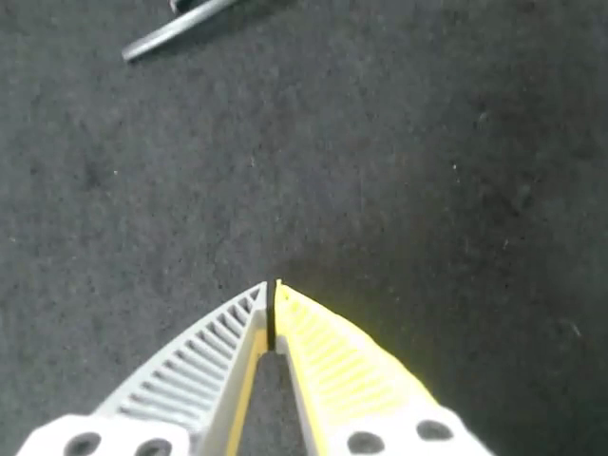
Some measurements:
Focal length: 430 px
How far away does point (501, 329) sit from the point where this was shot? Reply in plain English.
Around 5.1 in.
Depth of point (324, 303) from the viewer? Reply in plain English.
It's roughly 5.3 in from the lens.
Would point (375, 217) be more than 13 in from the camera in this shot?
nope
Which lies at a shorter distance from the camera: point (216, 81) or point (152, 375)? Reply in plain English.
I'd say point (152, 375).
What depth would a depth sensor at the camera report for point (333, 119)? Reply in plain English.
Looks like 5.5 in.
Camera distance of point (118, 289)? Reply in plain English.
The camera is 5.5 in from point (118, 289).
